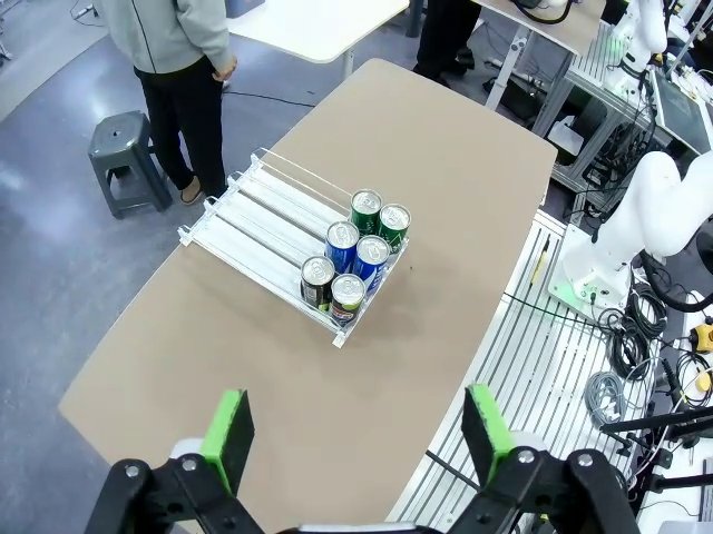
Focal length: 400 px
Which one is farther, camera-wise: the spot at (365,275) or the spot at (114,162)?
the spot at (114,162)
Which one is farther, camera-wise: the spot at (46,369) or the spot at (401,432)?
the spot at (46,369)
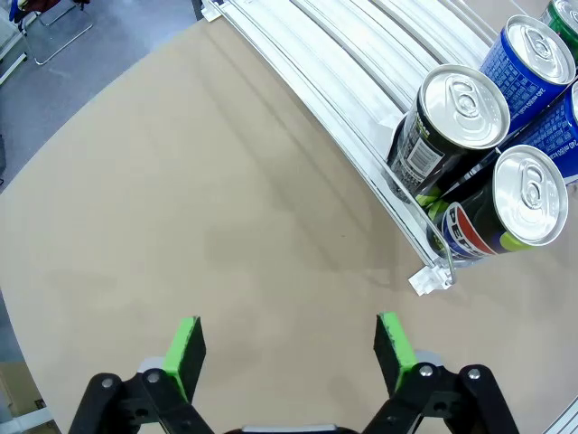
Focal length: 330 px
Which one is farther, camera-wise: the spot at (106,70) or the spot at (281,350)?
the spot at (106,70)
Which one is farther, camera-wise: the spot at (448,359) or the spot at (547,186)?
the spot at (448,359)
